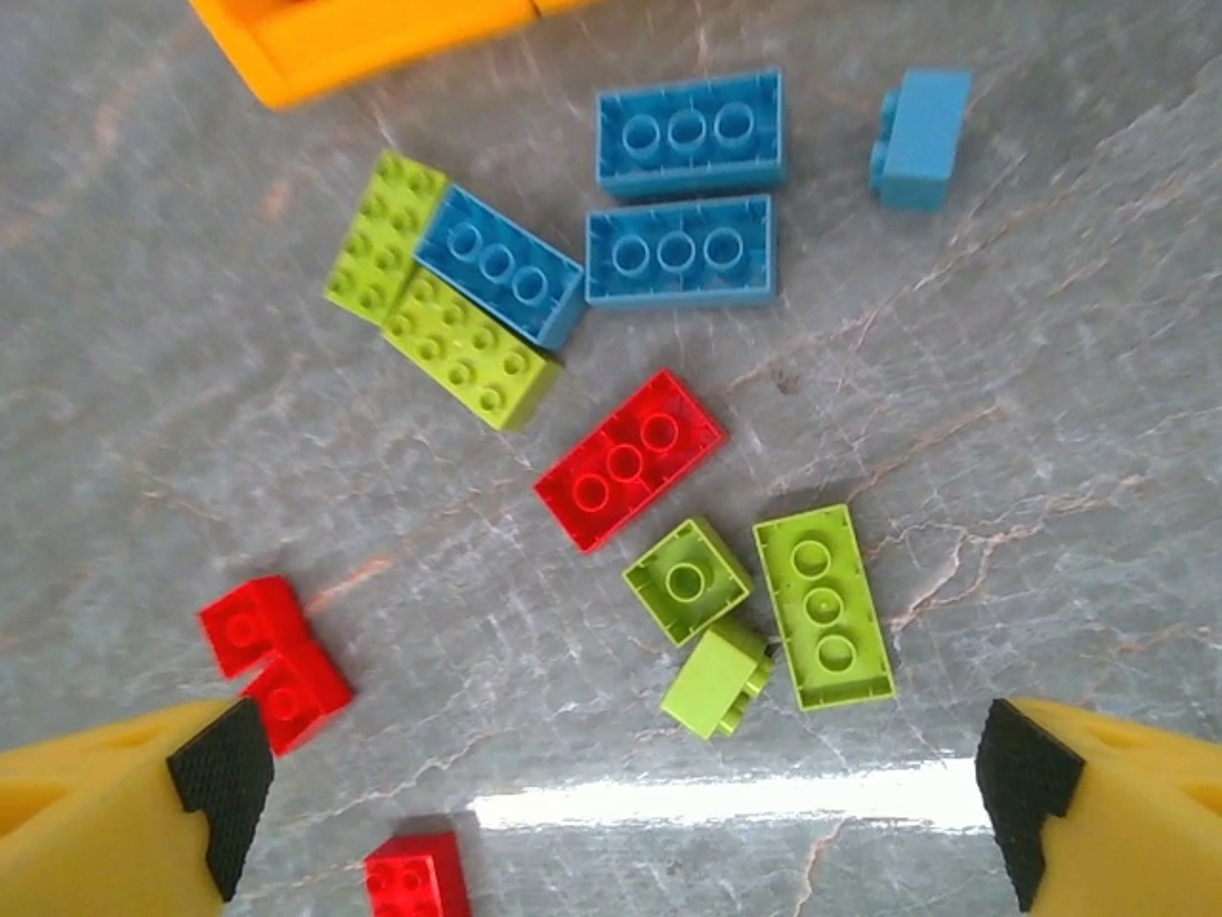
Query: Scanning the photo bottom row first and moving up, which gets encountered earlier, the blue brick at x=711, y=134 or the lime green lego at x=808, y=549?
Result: the lime green lego
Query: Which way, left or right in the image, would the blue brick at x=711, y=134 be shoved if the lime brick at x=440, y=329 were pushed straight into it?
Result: right
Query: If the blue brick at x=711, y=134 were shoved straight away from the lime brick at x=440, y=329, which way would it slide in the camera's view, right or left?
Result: right
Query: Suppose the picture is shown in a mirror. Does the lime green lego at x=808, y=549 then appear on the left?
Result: yes
